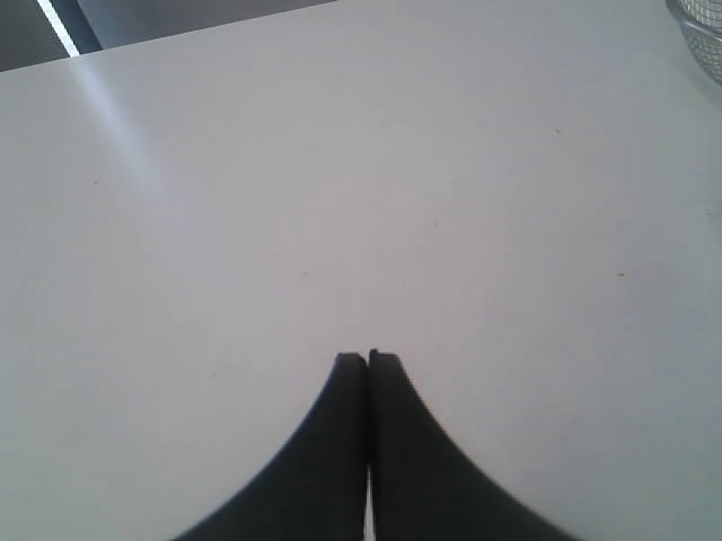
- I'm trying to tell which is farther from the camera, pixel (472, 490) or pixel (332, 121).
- Pixel (332, 121).
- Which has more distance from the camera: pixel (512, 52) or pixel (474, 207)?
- Pixel (512, 52).
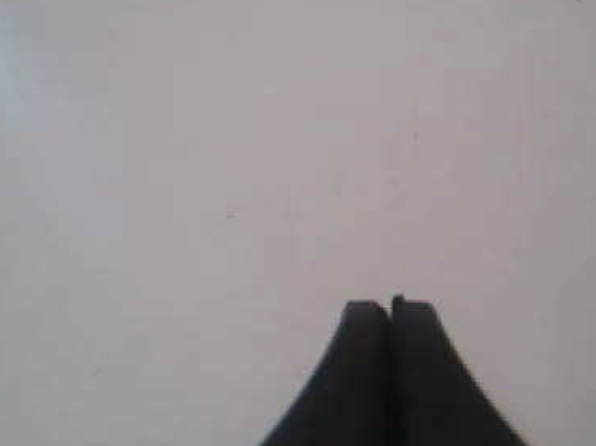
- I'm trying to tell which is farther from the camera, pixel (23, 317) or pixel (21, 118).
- Pixel (21, 118).
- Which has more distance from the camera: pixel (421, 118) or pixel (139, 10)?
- Pixel (139, 10).
